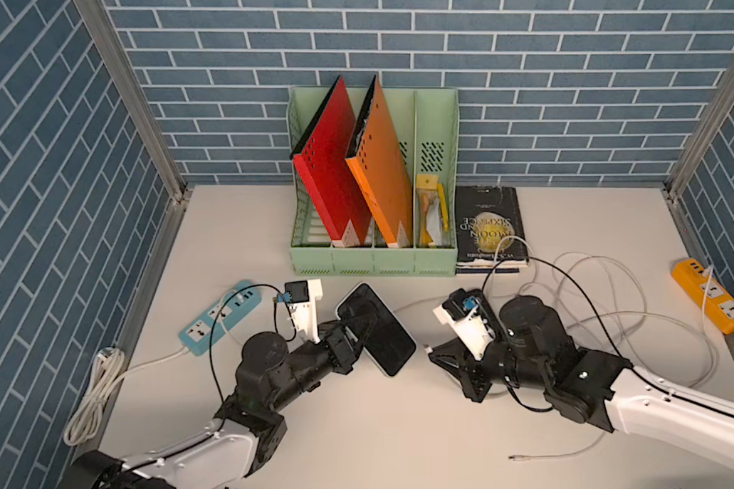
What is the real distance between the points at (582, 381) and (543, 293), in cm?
45.0
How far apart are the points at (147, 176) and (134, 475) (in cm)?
82.4
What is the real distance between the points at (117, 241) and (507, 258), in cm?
77.2
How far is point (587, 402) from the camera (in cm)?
59.2
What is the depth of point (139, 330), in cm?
99.9
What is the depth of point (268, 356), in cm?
64.7
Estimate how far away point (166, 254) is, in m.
1.126
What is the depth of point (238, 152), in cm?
120.2
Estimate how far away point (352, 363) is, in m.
0.762
